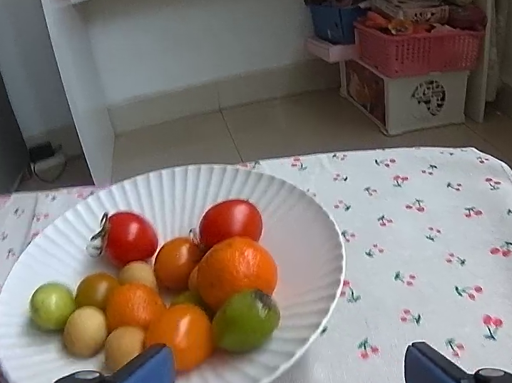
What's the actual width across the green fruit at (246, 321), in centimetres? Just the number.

2.6

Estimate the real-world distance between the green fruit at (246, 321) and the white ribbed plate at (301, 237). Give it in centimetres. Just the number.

8.3

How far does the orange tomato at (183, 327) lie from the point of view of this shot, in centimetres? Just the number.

21.7

